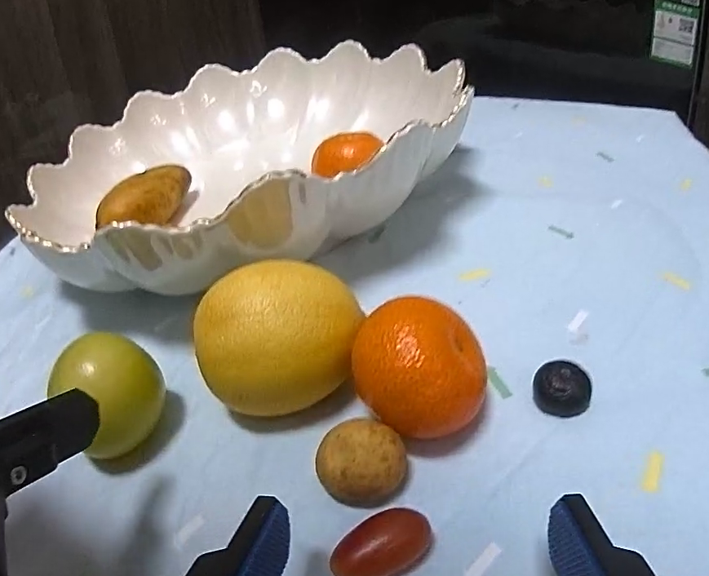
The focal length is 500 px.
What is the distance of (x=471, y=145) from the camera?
0.34 m

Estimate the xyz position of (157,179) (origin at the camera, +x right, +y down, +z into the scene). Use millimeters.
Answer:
(-121, -70, 288)

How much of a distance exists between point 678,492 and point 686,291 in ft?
0.35

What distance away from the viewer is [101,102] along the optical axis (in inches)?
22.51

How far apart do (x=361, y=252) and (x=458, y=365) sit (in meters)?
0.12

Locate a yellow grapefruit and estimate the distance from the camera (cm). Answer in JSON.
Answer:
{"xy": [275, 335], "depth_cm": 15.5}

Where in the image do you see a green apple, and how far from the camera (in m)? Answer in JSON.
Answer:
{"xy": [109, 393], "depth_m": 0.156}

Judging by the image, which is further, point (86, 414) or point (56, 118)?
point (56, 118)

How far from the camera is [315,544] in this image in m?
0.14

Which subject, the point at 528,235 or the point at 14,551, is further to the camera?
the point at 528,235

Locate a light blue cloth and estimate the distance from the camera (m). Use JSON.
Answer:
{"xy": [695, 462], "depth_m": 0.129}

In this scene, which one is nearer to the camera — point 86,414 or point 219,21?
point 86,414

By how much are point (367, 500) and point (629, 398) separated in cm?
9.9

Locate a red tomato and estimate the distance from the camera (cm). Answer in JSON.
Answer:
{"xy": [381, 547], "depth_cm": 12.0}

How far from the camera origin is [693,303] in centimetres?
18.7

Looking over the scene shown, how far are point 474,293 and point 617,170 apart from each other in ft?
0.53

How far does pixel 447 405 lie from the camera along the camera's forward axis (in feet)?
0.46

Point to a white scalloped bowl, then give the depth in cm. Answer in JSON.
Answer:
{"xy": [183, 263], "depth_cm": 19.6}

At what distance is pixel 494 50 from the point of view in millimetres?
500

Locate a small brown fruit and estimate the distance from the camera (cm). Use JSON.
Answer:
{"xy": [361, 462], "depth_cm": 13.7}

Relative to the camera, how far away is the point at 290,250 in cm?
20.8

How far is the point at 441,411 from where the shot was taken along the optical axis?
0.14m

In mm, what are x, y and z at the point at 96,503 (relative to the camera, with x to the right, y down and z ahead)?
(-99, 75, 158)
